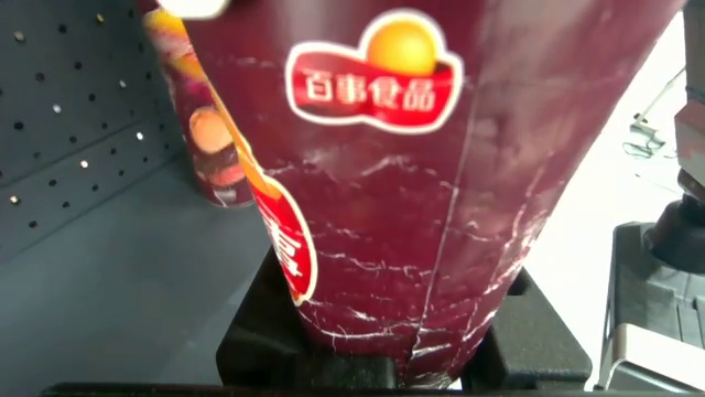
The distance between the lens and point (x=40, y=347) is 23 cm.
The segment joining point (x=141, y=50) and point (x=140, y=239) has a length of 16 cm.
The vector from point (x=35, y=211) to point (x=1, y=151) has a length of 5 cm.
Point (x=140, y=239) lies at roughly 30 cm from the camera.
